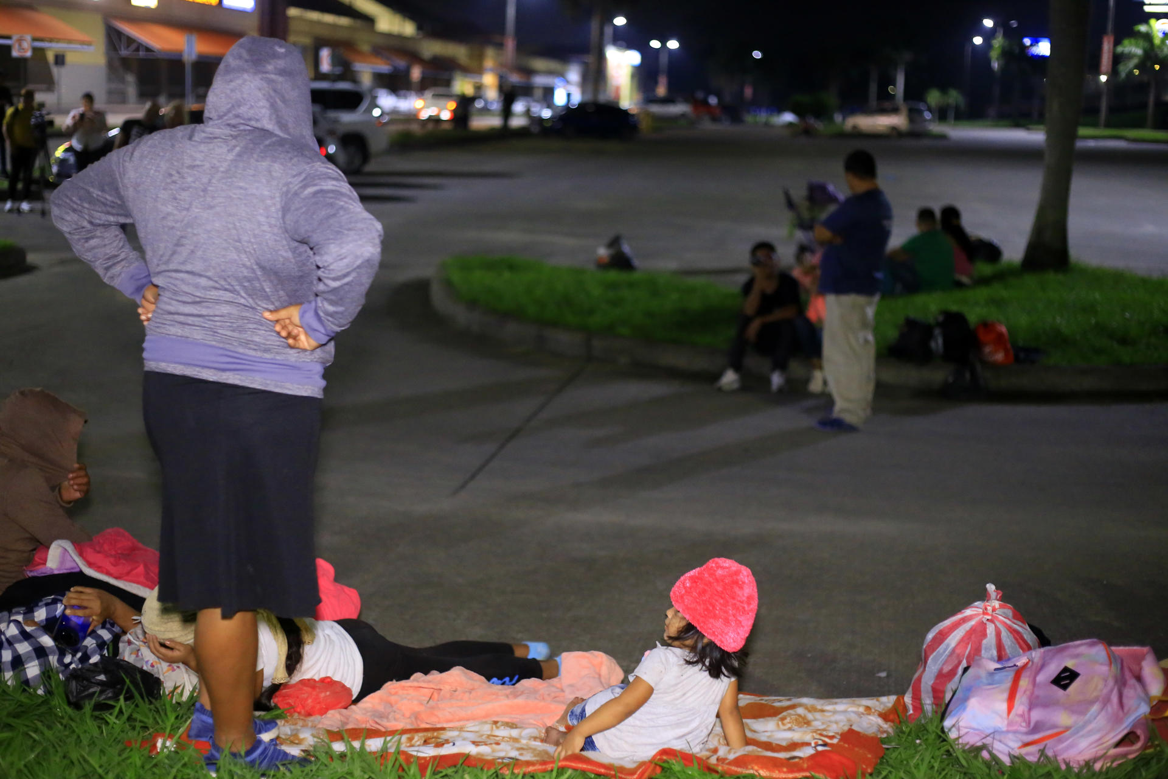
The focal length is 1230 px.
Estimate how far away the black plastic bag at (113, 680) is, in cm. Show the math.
Endpoints: (66, 700), (160, 680)
Real span ≈ 29.1 cm
Span in pixels = √((160 − 66)² + (700 − 680)²) = 96 px
Depth = focal length × real span / span in pixels = 1230 × 29.1 / 96 = 372.8 cm
